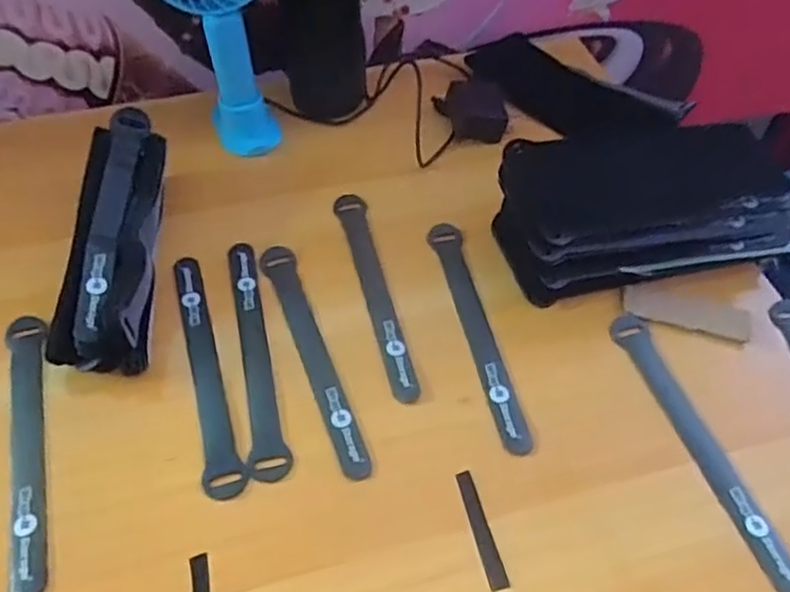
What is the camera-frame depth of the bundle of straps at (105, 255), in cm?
50.5
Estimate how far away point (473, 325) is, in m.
0.48
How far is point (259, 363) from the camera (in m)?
0.48
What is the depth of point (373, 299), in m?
0.51
